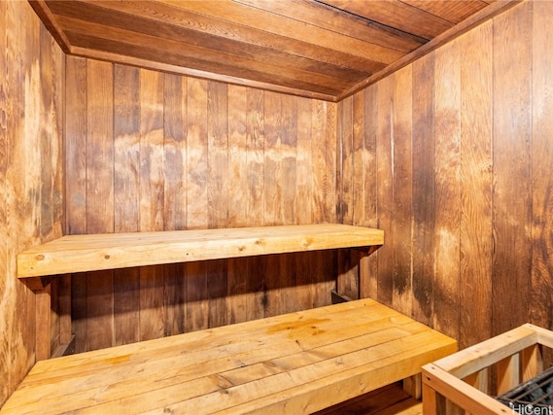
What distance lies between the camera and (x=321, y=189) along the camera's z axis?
6.73 ft

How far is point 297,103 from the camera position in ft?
6.46

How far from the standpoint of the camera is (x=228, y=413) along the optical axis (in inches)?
33.1

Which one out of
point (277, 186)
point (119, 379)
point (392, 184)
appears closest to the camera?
point (119, 379)

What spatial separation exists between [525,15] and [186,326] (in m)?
2.28

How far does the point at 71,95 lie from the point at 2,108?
654 millimetres

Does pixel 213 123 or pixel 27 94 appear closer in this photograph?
pixel 27 94

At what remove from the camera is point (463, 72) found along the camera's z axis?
46.7 inches

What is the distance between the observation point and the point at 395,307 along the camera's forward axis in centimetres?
156

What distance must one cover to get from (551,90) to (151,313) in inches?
86.0

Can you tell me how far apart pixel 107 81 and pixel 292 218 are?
144cm

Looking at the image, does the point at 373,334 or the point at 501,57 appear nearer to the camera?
the point at 501,57

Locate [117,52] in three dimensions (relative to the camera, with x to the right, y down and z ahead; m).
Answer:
(-0.89, -0.87, 1.46)

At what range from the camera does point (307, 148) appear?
2008 mm

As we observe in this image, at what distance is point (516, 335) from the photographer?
2.91 ft

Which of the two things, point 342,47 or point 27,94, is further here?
point 342,47

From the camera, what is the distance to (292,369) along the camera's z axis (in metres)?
1.04

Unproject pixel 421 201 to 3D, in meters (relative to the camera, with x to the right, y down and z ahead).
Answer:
(0.79, -0.03, 1.38)

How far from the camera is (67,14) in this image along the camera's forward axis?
1.16m

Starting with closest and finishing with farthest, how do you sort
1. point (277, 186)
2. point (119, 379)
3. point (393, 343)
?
point (119, 379) → point (393, 343) → point (277, 186)

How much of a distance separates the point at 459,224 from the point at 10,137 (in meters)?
1.87

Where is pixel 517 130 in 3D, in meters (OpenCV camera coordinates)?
(0.94, -0.30, 0.98)

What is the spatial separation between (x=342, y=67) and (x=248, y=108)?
2.21ft
